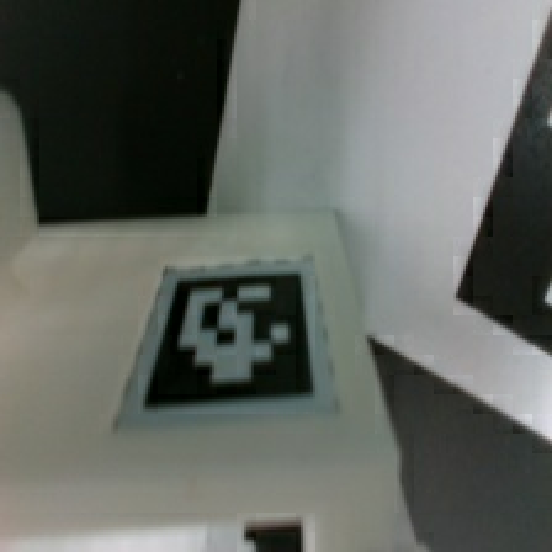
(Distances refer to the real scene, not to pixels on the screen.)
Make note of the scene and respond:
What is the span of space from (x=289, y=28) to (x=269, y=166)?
16 mm

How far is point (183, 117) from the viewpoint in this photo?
0.078 m

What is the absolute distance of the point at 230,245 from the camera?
0.084m

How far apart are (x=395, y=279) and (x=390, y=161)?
0.050 feet

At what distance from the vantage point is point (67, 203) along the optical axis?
0.273 ft

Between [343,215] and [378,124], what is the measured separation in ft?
0.041

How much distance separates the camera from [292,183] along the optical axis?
0.264ft

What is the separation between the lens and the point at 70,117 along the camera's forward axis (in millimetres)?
79

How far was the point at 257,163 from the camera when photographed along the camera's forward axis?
80mm

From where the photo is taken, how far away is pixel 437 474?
9.7cm

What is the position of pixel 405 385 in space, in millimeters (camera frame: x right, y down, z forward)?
(29, 15, 91)

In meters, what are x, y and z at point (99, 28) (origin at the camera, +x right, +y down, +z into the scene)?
(-0.034, -0.026, 0.074)

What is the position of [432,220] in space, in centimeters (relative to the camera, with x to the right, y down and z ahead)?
(3.2, -0.6, 8.2)

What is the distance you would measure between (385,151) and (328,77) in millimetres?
14

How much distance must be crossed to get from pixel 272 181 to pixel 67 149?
0.042 metres

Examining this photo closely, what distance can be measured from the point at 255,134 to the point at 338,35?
0.019 m

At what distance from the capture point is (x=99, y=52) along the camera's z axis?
7.6 centimetres

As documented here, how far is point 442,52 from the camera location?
0.074m
